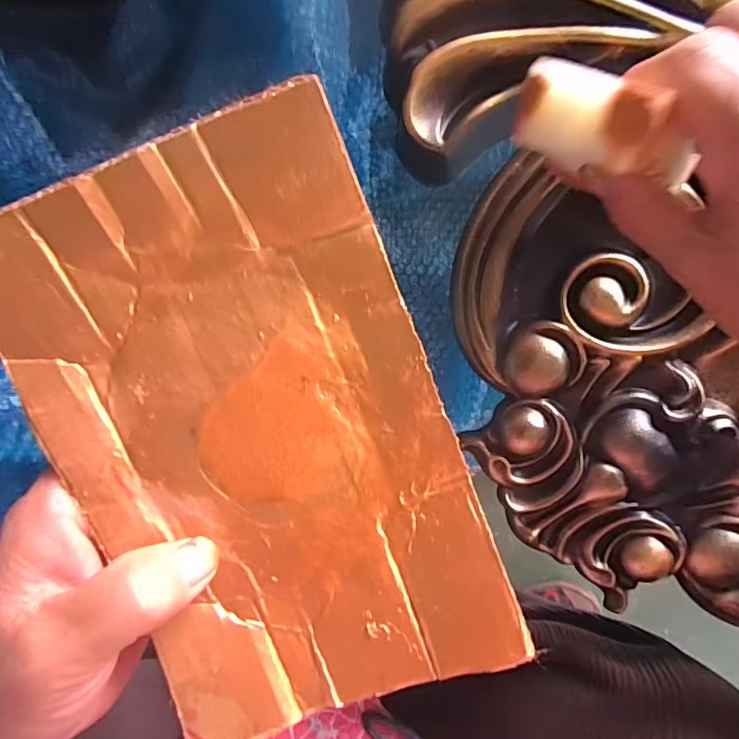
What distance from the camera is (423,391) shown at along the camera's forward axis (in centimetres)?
14.2

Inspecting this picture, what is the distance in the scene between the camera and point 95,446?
0.142 m

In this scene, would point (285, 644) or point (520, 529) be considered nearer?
point (285, 644)

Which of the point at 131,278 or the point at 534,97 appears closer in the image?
the point at 131,278

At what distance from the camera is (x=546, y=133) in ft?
0.569

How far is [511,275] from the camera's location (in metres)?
0.246

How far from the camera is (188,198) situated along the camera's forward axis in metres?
0.128

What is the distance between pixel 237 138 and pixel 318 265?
0.036m

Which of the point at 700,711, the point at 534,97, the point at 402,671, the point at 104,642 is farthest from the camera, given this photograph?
the point at 700,711

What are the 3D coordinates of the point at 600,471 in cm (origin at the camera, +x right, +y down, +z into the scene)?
(11.2, 5.0, 24.2)

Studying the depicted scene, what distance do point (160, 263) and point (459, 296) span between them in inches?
6.17

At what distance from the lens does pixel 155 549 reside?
0.140 meters

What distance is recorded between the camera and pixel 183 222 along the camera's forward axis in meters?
0.130

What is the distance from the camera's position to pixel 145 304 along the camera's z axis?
13.8cm

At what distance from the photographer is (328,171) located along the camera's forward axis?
4.94 inches

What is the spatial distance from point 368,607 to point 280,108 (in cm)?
14.2

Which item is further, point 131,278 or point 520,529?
point 520,529

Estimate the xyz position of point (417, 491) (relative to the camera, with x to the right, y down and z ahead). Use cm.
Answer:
(1.4, 3.7, 14.8)

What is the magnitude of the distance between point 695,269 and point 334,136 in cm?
13.3

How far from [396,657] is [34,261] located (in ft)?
0.507

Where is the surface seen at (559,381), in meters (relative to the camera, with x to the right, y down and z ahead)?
(0.090, 0.006, 0.239)

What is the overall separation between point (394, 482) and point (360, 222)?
7.6 centimetres

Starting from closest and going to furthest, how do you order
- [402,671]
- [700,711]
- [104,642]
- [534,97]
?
[104,642], [402,671], [534,97], [700,711]
